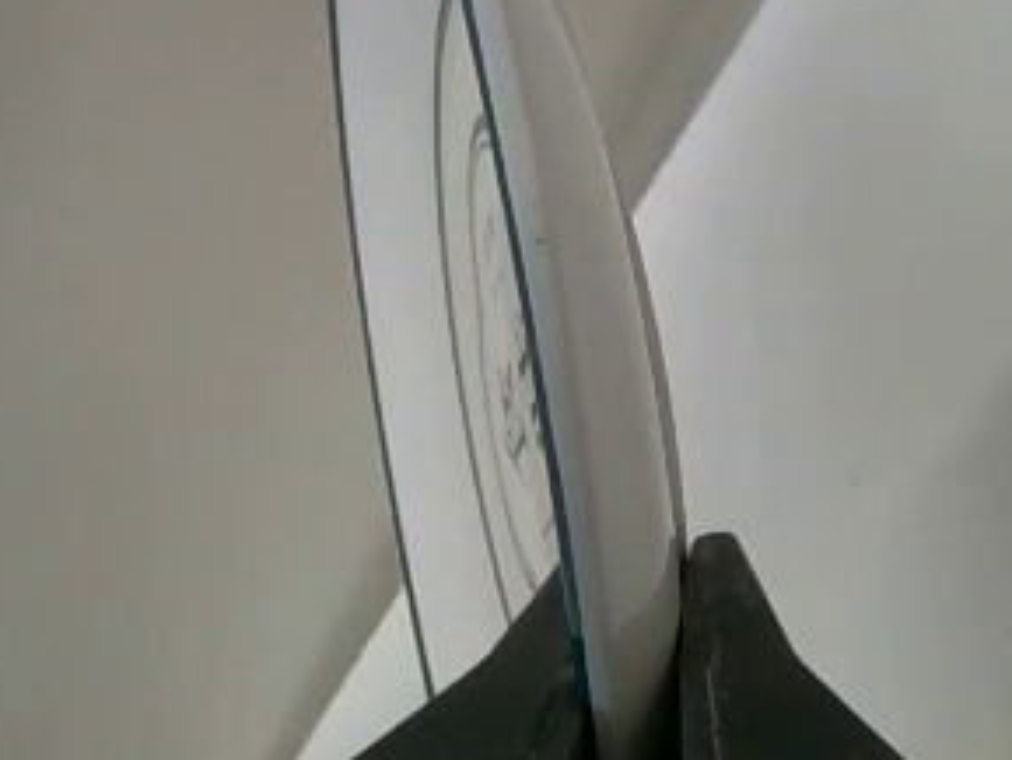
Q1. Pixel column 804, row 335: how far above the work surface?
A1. It's 0.0 cm up.

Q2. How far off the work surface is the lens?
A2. The camera is at 31.8 cm.

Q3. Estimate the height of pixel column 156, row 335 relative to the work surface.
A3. It's 14.6 cm up.

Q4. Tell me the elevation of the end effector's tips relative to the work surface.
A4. The tips are 22.4 cm up.

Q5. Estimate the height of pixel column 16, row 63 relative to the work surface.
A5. Its height is 21.4 cm.

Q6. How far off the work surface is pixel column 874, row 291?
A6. Its height is 0.0 cm.

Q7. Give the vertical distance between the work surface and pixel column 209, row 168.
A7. It's 14.9 cm up.

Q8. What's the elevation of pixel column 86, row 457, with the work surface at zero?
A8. It's 15.5 cm up.

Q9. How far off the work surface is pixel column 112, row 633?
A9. Its height is 11.8 cm.

